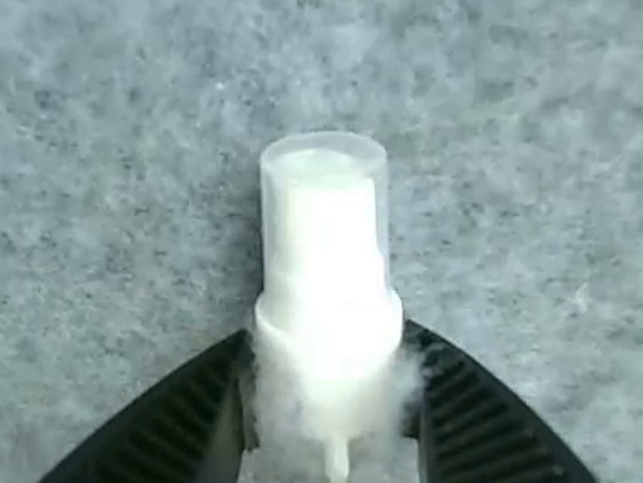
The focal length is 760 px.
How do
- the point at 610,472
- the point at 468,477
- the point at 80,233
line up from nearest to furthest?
the point at 468,477 < the point at 80,233 < the point at 610,472

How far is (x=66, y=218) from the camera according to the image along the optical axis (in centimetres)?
11.9

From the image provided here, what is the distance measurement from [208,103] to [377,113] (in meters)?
0.025

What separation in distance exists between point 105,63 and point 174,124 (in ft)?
0.042

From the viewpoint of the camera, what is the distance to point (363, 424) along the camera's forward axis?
11.8 centimetres

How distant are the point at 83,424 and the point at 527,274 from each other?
82 millimetres

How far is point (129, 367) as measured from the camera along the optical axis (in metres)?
0.131

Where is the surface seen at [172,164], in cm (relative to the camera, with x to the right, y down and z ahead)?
(-2.3, -1.2, 11.5)

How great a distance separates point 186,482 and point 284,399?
0.080 feet

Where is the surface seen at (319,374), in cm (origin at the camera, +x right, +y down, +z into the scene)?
(0.0, 2.0, 11.4)

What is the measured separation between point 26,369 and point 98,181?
3.9 cm

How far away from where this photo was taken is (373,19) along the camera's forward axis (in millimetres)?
106

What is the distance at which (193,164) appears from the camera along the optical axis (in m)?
0.115

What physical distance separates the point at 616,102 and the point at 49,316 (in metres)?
0.095

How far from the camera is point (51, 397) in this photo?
5.27 inches

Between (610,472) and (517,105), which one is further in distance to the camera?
(610,472)

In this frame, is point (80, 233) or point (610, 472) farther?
point (610, 472)

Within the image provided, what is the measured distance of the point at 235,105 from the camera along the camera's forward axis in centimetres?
11.1

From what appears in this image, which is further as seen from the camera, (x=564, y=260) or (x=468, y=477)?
(x=564, y=260)

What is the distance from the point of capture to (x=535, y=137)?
113 millimetres

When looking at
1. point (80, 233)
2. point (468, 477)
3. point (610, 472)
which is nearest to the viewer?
point (468, 477)

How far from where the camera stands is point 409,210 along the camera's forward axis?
0.388 feet

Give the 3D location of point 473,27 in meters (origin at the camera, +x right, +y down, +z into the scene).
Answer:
(0.021, -0.030, 0.106)
